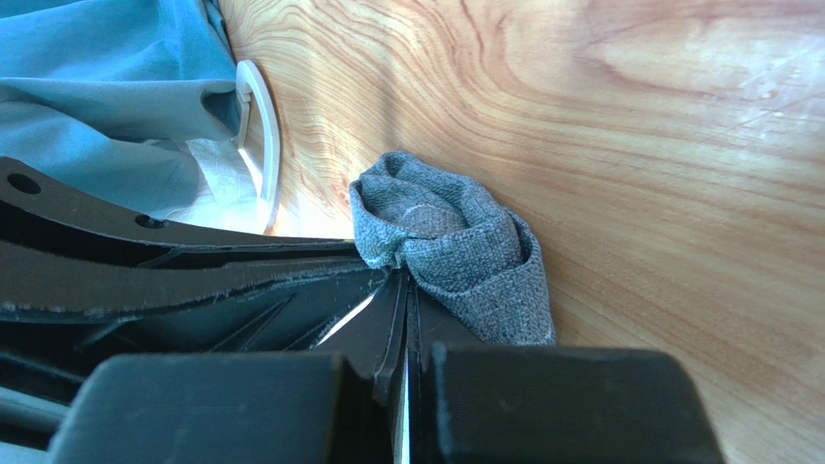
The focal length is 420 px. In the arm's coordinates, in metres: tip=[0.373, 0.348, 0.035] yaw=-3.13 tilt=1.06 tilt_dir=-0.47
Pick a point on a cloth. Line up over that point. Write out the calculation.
Cloth: at (434, 226)
Spot straight below the gripper: (405, 278)
Offset right in the image ≈ 0.021 m
Offset up in the image ≈ 0.030 m
Image right, in the arm's axes = (cos(yaw), sin(yaw)) = (cos(-3.13), sin(-3.13)) = (-1.000, -0.012)
Image up, in the arm's axes = (-sin(yaw), cos(yaw)) = (0.012, -1.000)
Move = offset right × image right + offset up × image up = 0.021 × (-1.000, -0.012) + 0.030 × (0.012, -1.000) = (-0.021, -0.030) m
Goal = tip + move = (0.373, 0.348) + (-0.021, -0.030) = (0.352, 0.318) m
Length of the move = √((-0.021)² + (-0.030)²) = 0.037 m
Lined up to begin with (within 0.02 m)? 0.037 ≥ 0.02, so no
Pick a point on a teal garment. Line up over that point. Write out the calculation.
Teal garment: at (118, 65)
Spot straight below the gripper: (405, 278)
Offset right in the image ≈ -0.383 m
Offset up in the image ≈ 0.052 m
Image right, in the arm's axes = (cos(yaw), sin(yaw)) = (cos(-3.13), sin(-3.13)) = (-1.000, -0.012)
Image up, in the arm's axes = (-sin(yaw), cos(yaw)) = (0.012, -1.000)
Move = offset right × image right + offset up × image up = -0.383 × (-1.000, -0.012) + 0.052 × (0.012, -1.000) = (0.384, -0.047) m
Goal = tip + move = (0.373, 0.348) + (0.384, -0.047) = (0.757, 0.301) m
Length of the move = √(0.384² + (-0.047)²) = 0.387 m
Lined up to begin with (within 0.02 m)? 0.387 ≥ 0.02, so no
